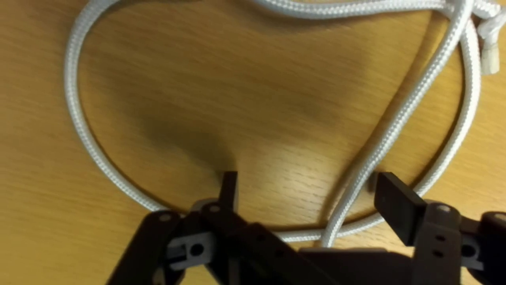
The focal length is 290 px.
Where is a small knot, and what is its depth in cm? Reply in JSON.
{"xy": [491, 25], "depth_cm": 13.3}
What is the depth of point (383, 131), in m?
0.158
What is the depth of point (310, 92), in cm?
15.0
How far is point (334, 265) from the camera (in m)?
0.089
